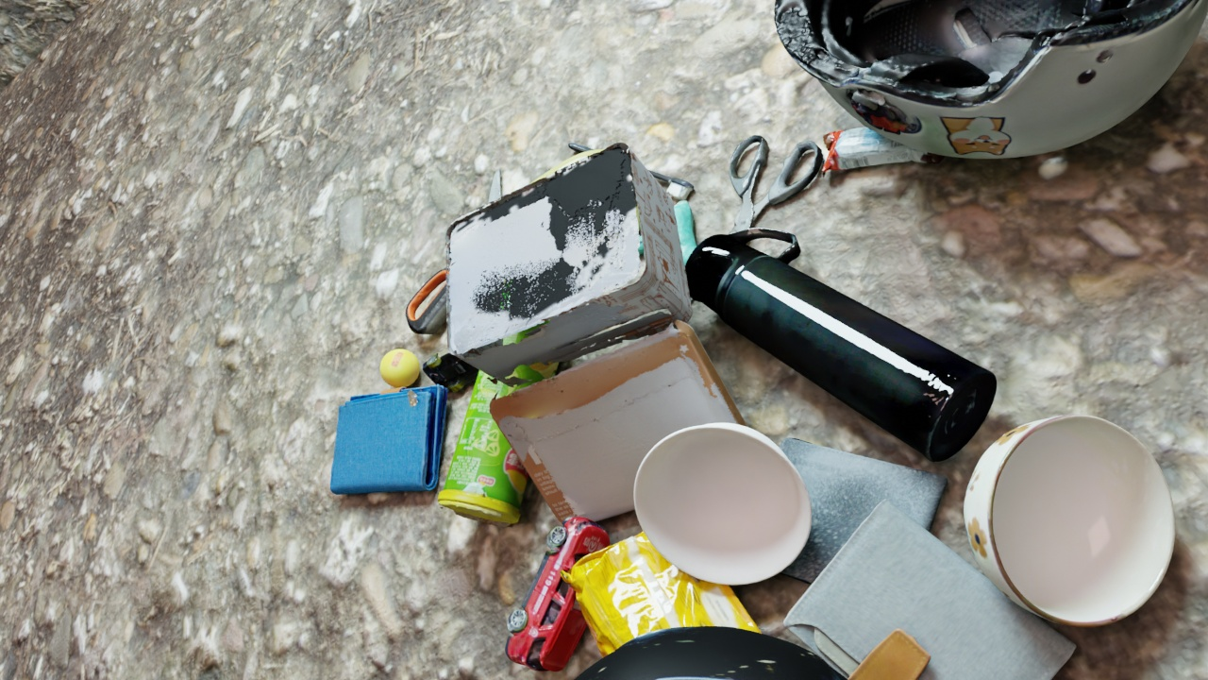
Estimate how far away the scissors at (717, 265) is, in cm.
75.4
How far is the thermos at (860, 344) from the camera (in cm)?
63.0
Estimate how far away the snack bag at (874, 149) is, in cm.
69.7
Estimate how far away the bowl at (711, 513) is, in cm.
59.9
